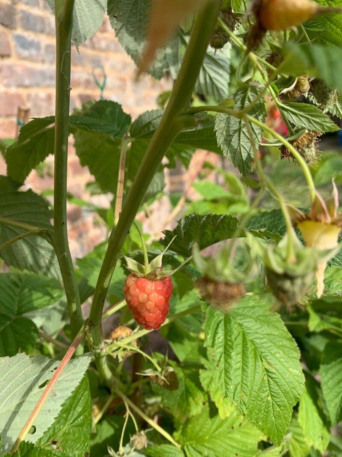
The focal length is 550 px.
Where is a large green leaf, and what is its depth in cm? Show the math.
Pixel: (256, 363)
Edges: (236, 307), (282, 437)
Size in the image = sqrt((282 - 236)**2 + (437 - 307)**2) = 138 px
True size ~ 6.2 cm
Distance = focal length * true size / size in the image = 550 * 6.2 / 138 = 24.7 cm
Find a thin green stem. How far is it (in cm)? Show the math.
Pixel: (274, 191)
Edges: (244, 117), (294, 260)
Size in the image = sqrt((294 - 244)**2 + (260 - 117)**2) = 151 px
True size ~ 4.5 cm
Distance = focal length * true size / size in the image = 550 * 4.5 / 151 = 16.4 cm
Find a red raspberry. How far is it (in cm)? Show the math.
Pixel: (148, 300)
Edges: (134, 274), (158, 328)
Size in the image = sqrt((158 - 134)**2 + (328 - 274)**2) = 59 px
True size ~ 2.3 cm
Distance = focal length * true size / size in the image = 550 * 2.3 / 59 = 21.4 cm
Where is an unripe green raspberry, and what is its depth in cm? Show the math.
Pixel: (288, 286)
Edges: (267, 282), (307, 290)
Size in the image = sqrt((307 - 267)**2 + (290 - 282)**2) = 41 px
True size ~ 1.2 cm
Distance = focal length * true size / size in the image = 550 * 1.2 / 41 = 16.1 cm
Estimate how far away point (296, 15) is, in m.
0.155
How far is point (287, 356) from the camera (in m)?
0.245
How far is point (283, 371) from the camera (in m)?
0.241
